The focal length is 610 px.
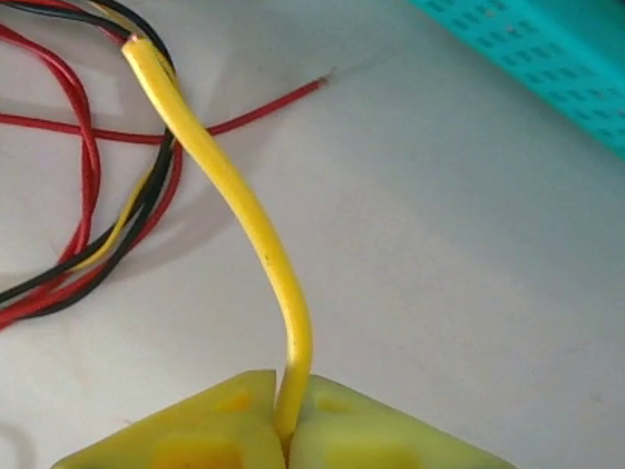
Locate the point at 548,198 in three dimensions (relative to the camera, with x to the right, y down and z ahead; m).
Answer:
(0.088, -0.014, 0.232)

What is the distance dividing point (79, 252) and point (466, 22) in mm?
150

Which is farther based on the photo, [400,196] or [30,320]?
[400,196]

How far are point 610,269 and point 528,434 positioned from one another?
0.069 meters

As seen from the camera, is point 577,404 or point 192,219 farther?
point 577,404

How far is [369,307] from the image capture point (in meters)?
0.221

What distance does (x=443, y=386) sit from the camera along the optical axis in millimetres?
225

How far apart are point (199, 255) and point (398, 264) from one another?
0.071 metres

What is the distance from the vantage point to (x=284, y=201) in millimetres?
216

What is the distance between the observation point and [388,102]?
8.74 inches

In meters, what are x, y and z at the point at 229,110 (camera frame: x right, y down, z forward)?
(-0.030, -0.044, 0.213)

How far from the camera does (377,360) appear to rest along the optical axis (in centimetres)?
22.1

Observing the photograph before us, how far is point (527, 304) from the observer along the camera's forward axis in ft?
0.755

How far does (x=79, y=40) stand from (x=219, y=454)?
0.574ft

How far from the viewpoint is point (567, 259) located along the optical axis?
0.764 feet

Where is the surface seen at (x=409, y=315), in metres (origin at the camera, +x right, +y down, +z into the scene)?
(0.035, 0.029, 0.223)

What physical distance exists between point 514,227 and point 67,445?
17.6 cm

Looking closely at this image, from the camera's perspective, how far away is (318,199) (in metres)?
0.218

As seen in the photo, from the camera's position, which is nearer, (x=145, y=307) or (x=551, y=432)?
(x=145, y=307)

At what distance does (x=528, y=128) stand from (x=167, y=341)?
154 mm

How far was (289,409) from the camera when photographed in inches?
3.10
